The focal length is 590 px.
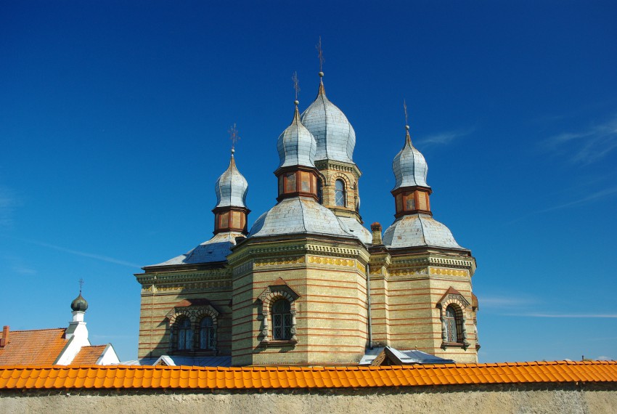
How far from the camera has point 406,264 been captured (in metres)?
22.2

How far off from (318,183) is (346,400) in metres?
17.0

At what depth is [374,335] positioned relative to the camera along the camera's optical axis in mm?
21203

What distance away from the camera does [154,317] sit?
77.3 ft

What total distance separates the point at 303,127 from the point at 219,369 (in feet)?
46.4

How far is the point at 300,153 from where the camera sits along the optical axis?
70.4ft

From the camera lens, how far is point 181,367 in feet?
30.0

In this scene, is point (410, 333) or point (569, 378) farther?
point (410, 333)

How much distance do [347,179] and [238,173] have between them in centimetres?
569

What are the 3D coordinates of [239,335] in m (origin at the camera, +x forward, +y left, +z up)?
(19.12, 2.22, -4.14)

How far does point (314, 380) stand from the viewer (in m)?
8.82

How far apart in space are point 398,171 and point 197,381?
17.8 meters

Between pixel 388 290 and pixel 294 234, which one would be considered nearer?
pixel 294 234

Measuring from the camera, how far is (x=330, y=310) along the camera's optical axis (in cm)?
1853

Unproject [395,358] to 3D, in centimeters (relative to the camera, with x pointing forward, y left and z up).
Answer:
(1889, -277, -483)

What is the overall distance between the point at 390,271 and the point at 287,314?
5.41 metres

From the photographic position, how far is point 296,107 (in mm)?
22766

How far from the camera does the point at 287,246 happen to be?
18828 millimetres

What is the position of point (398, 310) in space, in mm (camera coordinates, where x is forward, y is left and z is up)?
(21844, -3335, -3817)

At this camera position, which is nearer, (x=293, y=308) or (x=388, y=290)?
(x=293, y=308)

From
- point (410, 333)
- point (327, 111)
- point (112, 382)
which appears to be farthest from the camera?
point (327, 111)

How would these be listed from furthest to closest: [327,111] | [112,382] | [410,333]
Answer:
[327,111], [410,333], [112,382]

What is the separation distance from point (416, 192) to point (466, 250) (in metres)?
3.28
